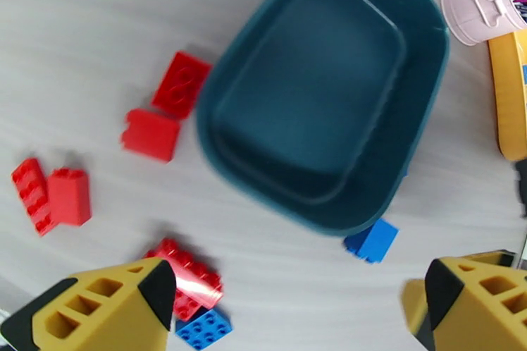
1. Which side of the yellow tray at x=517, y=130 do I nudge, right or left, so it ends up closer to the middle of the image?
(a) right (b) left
a
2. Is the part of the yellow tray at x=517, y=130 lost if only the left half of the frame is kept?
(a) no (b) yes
b
